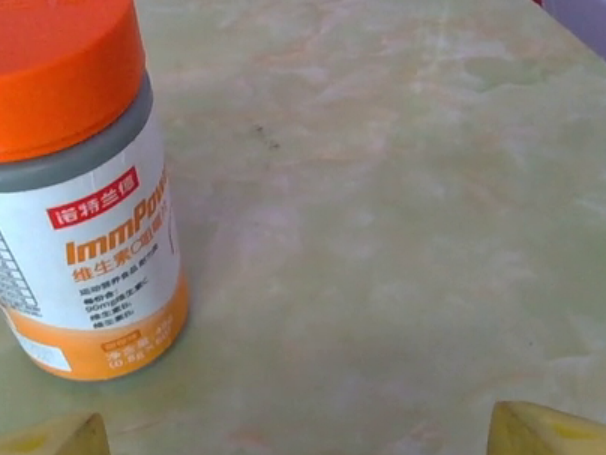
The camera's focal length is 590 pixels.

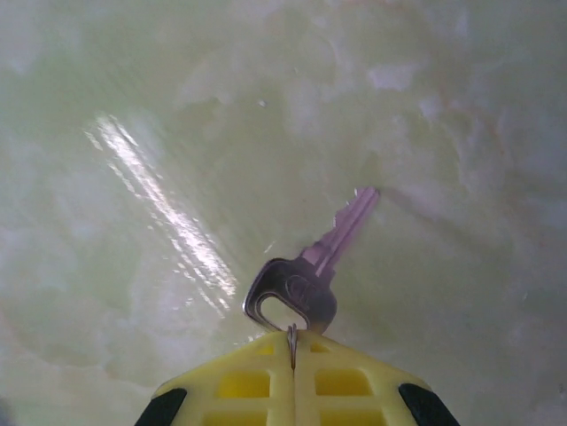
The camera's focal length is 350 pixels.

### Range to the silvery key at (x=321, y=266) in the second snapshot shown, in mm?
Roughly 112 mm

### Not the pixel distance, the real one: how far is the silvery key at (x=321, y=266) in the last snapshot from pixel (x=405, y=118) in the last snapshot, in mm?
Roughly 53 mm

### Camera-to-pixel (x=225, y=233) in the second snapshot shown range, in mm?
Roughly 113 mm

